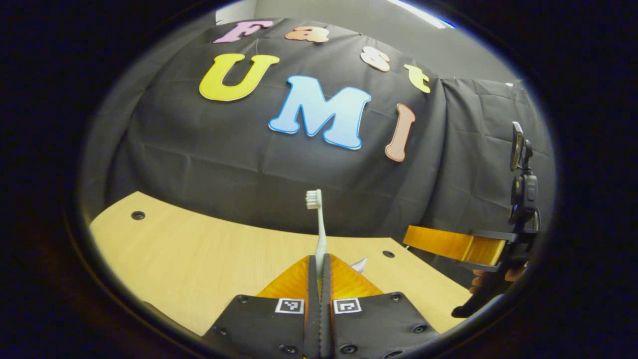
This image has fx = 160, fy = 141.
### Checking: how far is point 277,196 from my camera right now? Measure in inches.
around 26 in

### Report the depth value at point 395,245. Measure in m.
around 0.63 m

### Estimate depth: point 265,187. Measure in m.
around 0.64 m

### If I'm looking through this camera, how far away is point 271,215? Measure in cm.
around 67 cm

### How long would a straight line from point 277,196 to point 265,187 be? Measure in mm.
around 69 mm

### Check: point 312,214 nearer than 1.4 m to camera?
yes

